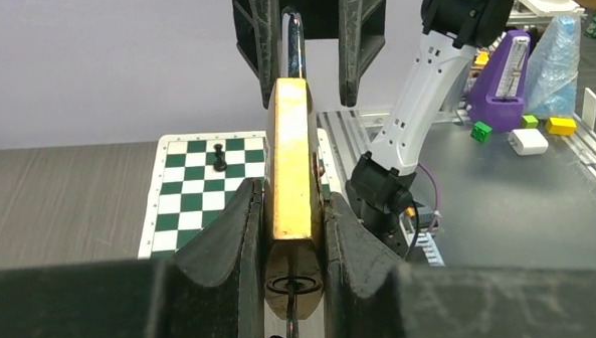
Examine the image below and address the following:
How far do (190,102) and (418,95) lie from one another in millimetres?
491

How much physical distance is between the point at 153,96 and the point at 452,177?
1.979 feet

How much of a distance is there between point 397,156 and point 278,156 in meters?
0.506

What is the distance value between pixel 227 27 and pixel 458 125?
20.90 inches

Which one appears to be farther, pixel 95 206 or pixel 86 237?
pixel 95 206

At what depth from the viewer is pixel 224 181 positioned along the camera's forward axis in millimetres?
796

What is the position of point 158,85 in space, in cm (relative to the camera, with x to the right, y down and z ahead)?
(-27.2, -16.4, 84.1)

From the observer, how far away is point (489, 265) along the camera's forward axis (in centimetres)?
68.5

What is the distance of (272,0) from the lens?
0.179 meters

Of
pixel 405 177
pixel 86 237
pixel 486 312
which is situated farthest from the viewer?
pixel 86 237

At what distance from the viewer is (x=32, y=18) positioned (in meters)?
0.723

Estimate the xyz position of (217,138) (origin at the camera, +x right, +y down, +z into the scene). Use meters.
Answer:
(-0.162, -0.063, 0.882)

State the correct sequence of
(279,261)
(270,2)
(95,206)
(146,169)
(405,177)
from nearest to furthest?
(279,261) < (270,2) < (405,177) < (95,206) < (146,169)

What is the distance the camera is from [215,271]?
77mm

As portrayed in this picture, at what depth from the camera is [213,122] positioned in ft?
3.012

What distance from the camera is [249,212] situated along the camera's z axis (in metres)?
0.114

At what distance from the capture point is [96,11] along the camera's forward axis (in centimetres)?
73.0

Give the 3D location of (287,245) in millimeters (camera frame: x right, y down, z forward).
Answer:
(-2, 18, 104)

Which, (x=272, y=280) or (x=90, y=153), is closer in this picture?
(x=272, y=280)

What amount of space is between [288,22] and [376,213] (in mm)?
534

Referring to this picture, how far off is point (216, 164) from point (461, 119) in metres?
0.543

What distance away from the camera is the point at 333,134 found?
2.965 ft
